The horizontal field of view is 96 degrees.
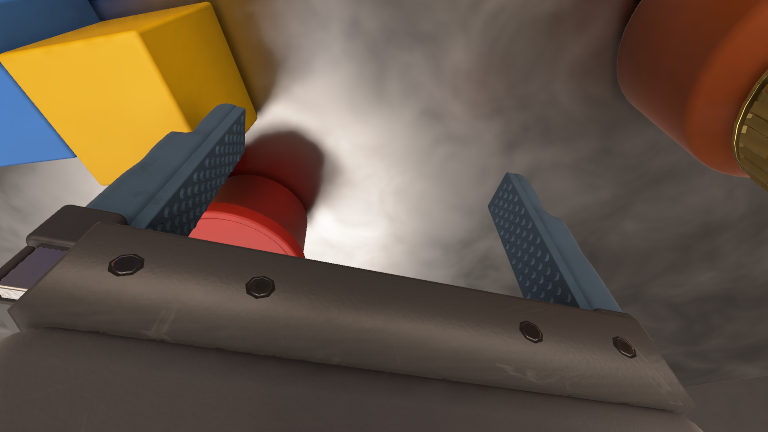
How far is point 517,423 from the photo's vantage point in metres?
0.05

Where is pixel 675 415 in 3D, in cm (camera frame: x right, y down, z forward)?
(5.1, 3.5, 6.1)

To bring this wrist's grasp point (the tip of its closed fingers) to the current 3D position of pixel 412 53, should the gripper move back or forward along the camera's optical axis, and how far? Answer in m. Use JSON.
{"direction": "forward", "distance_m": 0.039}

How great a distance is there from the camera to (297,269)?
6.4cm

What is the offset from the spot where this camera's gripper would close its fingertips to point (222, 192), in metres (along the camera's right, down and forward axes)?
(-0.102, 0.008, 0.075)

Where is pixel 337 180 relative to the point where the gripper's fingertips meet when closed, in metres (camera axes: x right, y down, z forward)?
(-0.031, -0.002, 0.097)

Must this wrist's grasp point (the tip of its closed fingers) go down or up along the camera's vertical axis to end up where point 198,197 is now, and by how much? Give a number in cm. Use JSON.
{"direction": "down", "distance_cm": 1.8}

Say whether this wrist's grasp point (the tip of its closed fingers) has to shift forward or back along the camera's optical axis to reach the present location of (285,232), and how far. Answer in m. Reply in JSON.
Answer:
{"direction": "forward", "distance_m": 0.065}

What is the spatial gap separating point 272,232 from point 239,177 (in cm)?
6.2

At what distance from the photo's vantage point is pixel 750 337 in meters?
0.33

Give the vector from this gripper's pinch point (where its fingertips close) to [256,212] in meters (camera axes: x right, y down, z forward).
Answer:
(-0.074, 0.021, 0.058)

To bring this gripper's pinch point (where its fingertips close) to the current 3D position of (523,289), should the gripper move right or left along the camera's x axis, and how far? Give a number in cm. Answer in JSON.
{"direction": "right", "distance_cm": 5.2}

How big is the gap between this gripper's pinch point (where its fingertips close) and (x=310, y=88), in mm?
86

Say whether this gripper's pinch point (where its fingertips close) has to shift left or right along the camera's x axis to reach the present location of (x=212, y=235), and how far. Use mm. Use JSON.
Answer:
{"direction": "left", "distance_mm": 103}

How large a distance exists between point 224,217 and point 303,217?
0.07m

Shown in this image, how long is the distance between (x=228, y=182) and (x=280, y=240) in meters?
0.07

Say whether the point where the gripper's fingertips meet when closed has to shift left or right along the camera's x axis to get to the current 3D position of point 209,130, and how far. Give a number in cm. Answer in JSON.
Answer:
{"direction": "left", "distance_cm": 5.5}

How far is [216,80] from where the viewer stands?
0.18m

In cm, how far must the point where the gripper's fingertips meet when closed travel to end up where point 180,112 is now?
8.9

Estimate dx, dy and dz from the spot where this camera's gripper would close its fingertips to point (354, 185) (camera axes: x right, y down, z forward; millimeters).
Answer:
(-19, 2, 98)
